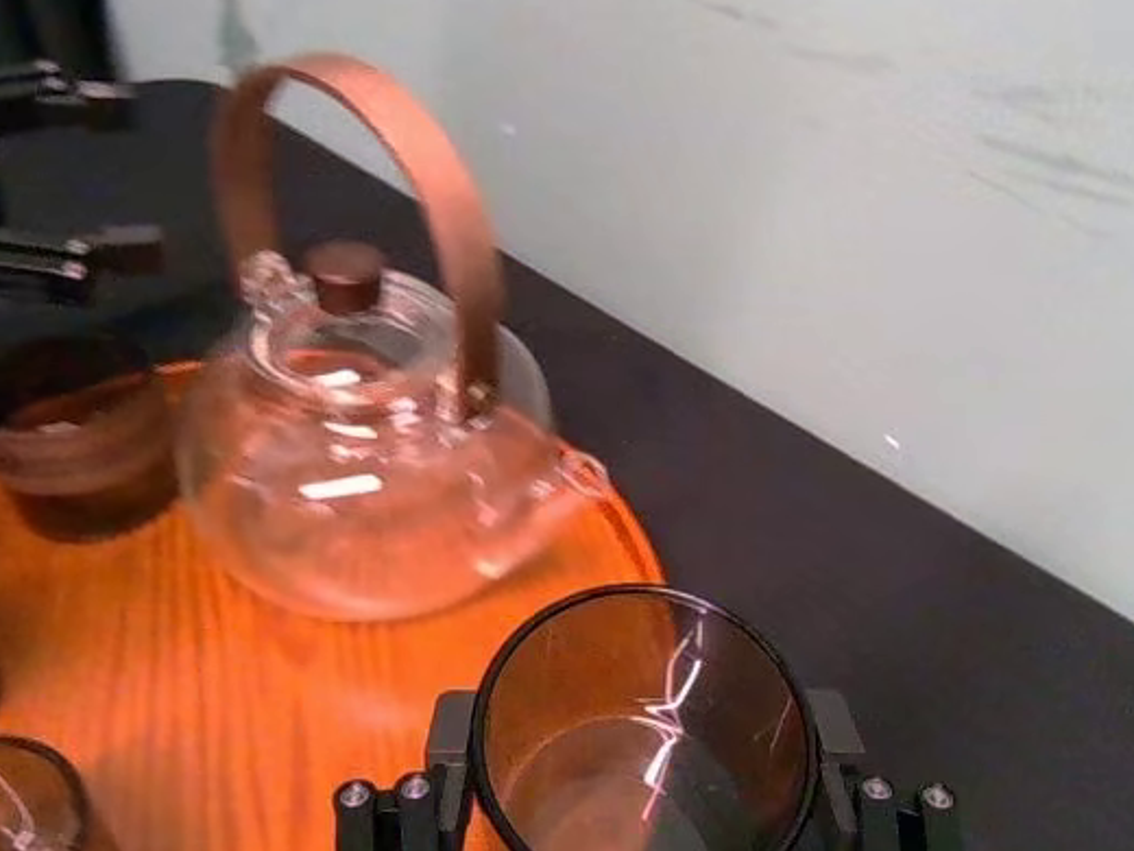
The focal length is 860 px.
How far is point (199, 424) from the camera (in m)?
0.32
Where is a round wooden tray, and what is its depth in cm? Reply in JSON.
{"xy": [214, 712], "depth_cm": 29.6}
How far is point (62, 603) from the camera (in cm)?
32.5
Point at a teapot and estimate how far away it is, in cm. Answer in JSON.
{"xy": [374, 465], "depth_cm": 28.7}
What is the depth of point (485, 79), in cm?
51.4
